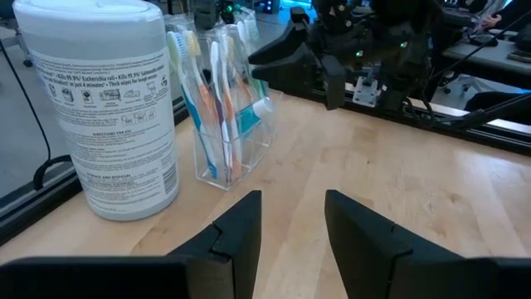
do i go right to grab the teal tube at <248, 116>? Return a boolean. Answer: False
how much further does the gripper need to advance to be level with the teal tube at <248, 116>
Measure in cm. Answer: 25.6 cm.
